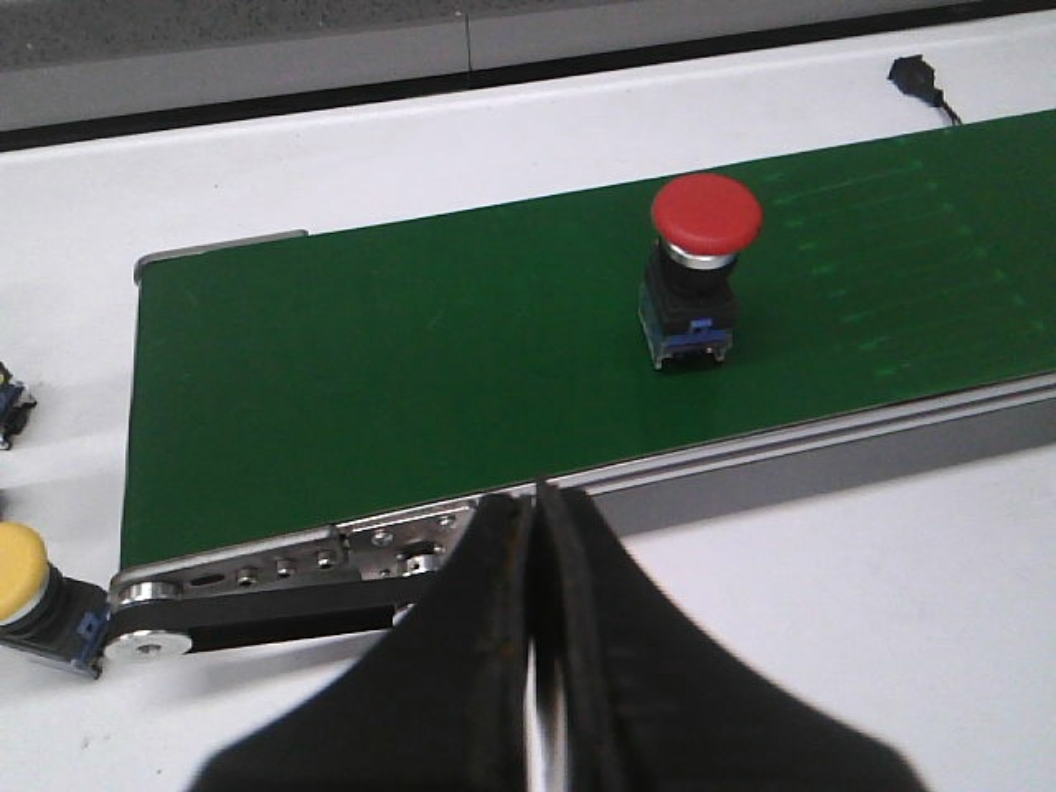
Q1. Scanning the picture right to left like Arabic text, which would you reach first, the yellow button near (23, 556) or the red button near (705, 213)? Format: JSON
A1. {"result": "the red button"}

Q2. If you spun the picture half a turn, which of the yellow button near (23, 556) or the red button near (705, 213) would sit higher in the frame? Format: JSON
A2. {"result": "the yellow button"}

Q3. Would the centre of the photo get closer to the yellow button near (23, 556) if the yellow button near (23, 556) were nudged slightly leftward? Format: JSON
A3. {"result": "no"}

